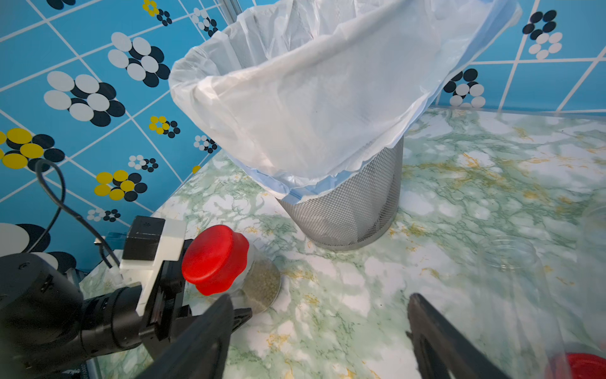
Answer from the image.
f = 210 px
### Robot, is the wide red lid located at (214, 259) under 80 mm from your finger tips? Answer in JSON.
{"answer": false}

